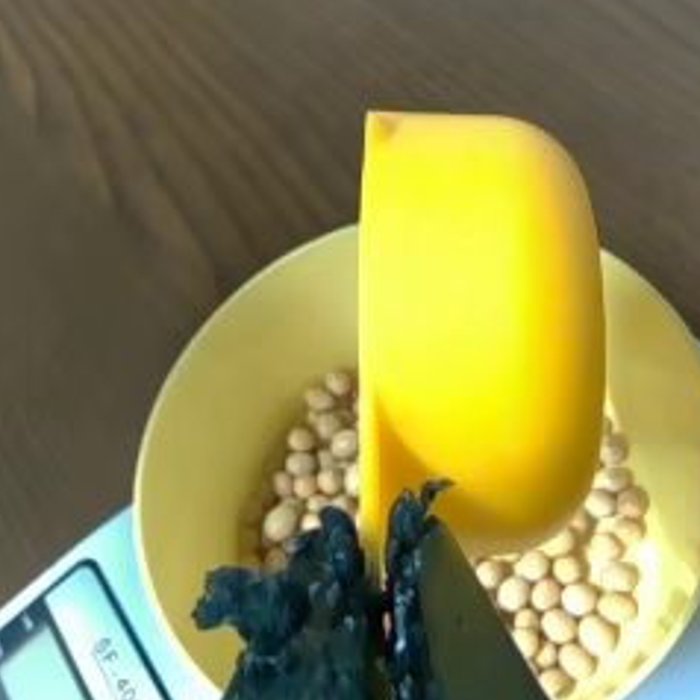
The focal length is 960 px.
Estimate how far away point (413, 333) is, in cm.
11.0
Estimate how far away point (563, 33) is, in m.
0.373
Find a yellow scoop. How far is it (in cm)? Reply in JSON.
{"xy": [483, 283], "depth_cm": 11.1}
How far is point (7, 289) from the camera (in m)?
0.359
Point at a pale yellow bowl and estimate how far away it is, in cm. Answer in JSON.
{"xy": [275, 339], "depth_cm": 23.4}
